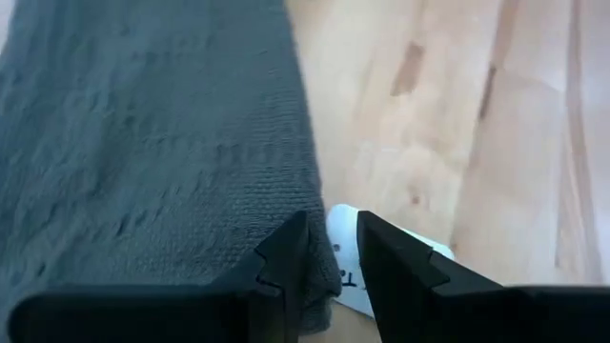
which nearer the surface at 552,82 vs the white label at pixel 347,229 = The white label at pixel 347,229.
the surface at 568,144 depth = 15.3 cm.
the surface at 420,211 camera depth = 12.7 cm.
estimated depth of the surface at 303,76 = 14.4 cm.
